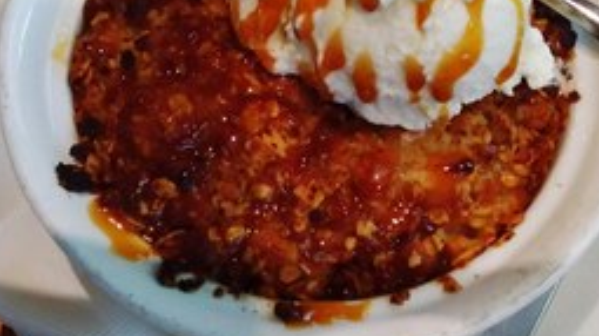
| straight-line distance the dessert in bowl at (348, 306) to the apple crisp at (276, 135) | 4.5 cm |
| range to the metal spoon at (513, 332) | 36.2 cm |
